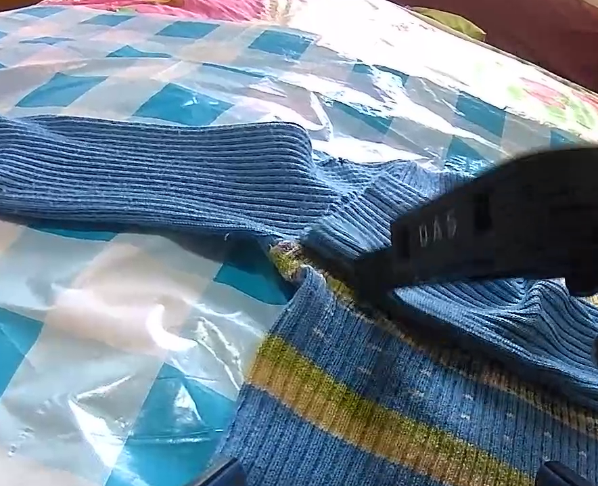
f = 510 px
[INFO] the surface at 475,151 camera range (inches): 17.4
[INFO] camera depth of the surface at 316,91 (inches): 16.1
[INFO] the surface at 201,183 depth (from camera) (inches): 10.4
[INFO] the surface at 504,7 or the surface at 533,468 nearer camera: surface at 533,468
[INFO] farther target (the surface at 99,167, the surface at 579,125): surface at 579,125
